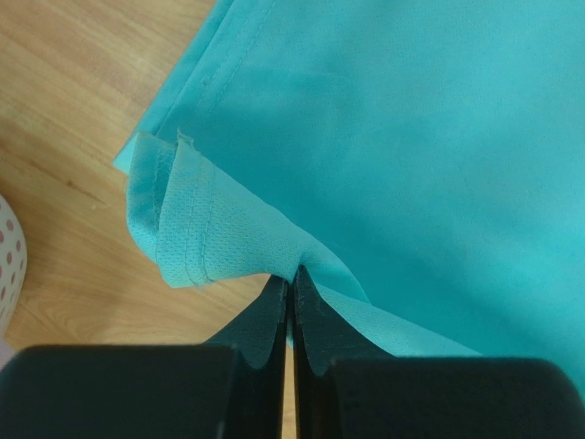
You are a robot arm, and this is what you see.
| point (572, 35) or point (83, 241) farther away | Point (83, 241) |
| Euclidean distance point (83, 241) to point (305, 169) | 12.8 centimetres |
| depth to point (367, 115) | 19.6 centimetres |
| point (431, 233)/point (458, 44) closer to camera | Point (458, 44) |
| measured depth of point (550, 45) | 18.8 centimetres |
